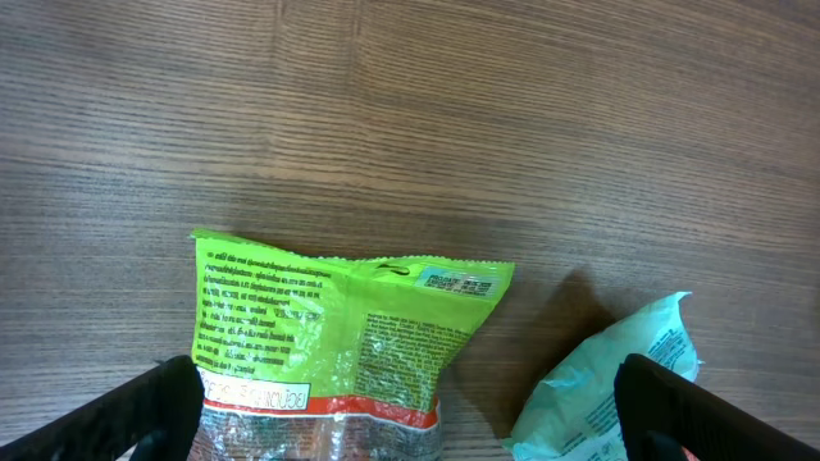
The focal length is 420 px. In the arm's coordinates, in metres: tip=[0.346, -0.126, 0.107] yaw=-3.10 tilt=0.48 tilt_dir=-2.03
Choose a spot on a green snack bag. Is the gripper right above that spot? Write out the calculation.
Green snack bag: pixel (331, 334)
Spot straight below the gripper: (357, 299)
Gap right in the picture ≈ -0.012 m
Gap up in the picture ≈ -0.015 m
Picture right, in the arm's axes = (cos(yaw), sin(yaw)) = (cos(-3.10), sin(-3.10)) = (-0.999, -0.042)
Picture up, in the arm's axes = (-sin(yaw), cos(yaw)) = (0.042, -0.999)
Move = gap right × picture right + gap up × picture up = -0.012 × (-0.999, -0.042) + (-0.015) × (0.042, -0.999) = (0.011, 0.015) m
Goal = tip + move = (0.346, -0.126) + (0.011, 0.015) = (0.357, -0.111) m
Distance to move = √(0.011² + 0.015²) = 0.019 m
Lined up (within 0.02 m)? 0.019 < 0.02, so yes
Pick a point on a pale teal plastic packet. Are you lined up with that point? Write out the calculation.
Pale teal plastic packet: pixel (568, 428)
Spot straight below the gripper: (357, 299)
Gap right in the picture ≈ 0.109 m
Gap up in the picture ≈ -0.071 m
Picture right, in the arm's axes = (cos(yaw), sin(yaw)) = (cos(-3.10), sin(-3.10)) = (-0.999, -0.042)
Picture up, in the arm's axes = (-sin(yaw), cos(yaw)) = (0.042, -0.999)
Move = gap right × picture right + gap up × picture up = 0.109 × (-0.999, -0.042) + (-0.071) × (0.042, -0.999) = (-0.112, 0.066) m
Goal = tip + move = (0.346, -0.126) + (-0.112, 0.066) = (0.234, -0.060) m
Distance to move = √((-0.112)² + 0.066²) = 0.130 m
Lined up (within 0.02 m)? 0.130 ≥ 0.02, so no
